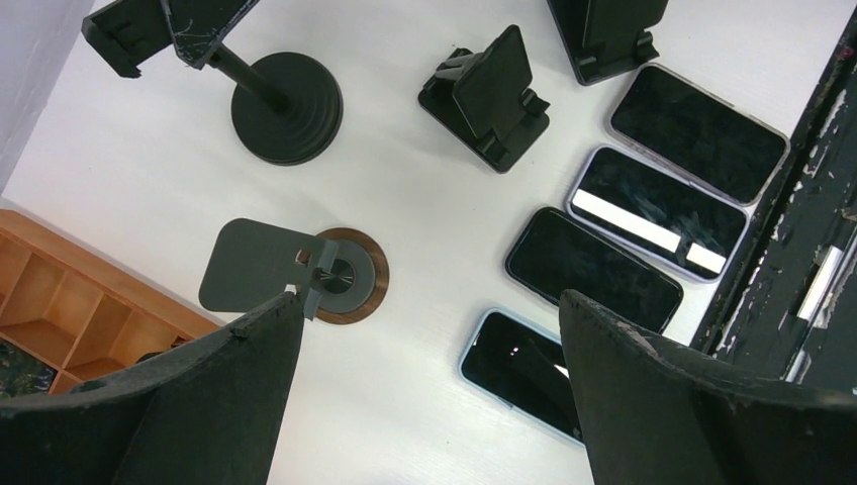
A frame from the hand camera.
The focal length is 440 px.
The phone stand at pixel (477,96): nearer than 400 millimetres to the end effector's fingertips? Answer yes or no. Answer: yes
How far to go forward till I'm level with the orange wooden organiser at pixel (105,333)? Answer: 124 millimetres
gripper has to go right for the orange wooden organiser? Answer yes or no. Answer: no
